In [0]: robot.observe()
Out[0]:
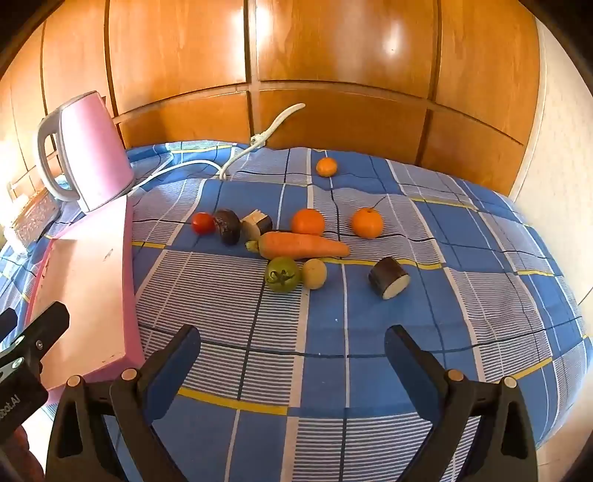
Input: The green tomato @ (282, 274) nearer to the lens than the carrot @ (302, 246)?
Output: yes
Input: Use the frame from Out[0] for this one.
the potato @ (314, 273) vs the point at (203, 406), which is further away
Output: The potato @ (314, 273) is the farther one.
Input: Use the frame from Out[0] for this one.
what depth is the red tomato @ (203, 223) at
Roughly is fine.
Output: The camera is 26 centimeters from the red tomato @ (203, 223).
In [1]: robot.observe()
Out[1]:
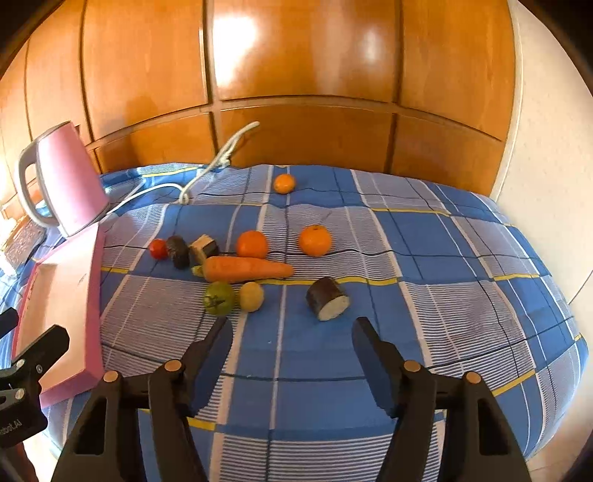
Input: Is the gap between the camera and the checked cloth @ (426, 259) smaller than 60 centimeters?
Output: yes
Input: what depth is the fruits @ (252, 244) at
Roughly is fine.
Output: It's 25 centimeters away.
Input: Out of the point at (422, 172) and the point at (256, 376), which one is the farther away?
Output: That would be the point at (422, 172).
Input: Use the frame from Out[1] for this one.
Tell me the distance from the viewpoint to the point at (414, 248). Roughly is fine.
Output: About 28 centimeters from the camera.
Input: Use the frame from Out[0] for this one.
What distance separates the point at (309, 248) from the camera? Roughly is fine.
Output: Maybe 23 centimeters.
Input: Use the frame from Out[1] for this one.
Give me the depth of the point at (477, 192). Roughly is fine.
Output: The point at (477, 192) sits about 47 centimeters away.
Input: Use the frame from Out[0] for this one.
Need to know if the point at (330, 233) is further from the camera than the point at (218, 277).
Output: yes
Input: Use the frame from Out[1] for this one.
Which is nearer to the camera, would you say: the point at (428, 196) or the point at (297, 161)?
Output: It's the point at (428, 196).
